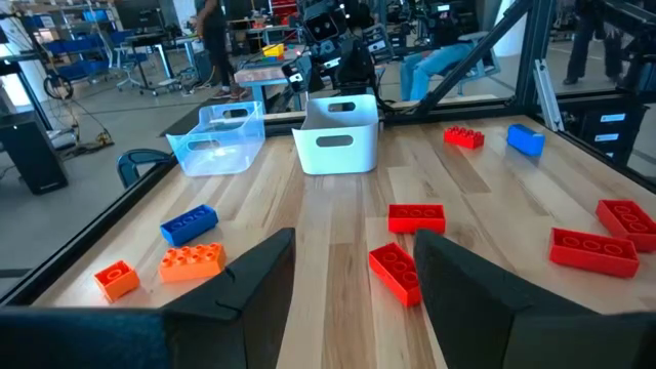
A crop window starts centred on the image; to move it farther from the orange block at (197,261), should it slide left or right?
right
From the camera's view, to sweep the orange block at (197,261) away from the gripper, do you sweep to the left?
yes
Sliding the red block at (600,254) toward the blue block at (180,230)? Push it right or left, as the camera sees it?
left
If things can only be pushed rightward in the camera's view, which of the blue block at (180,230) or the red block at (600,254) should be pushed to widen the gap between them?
the red block
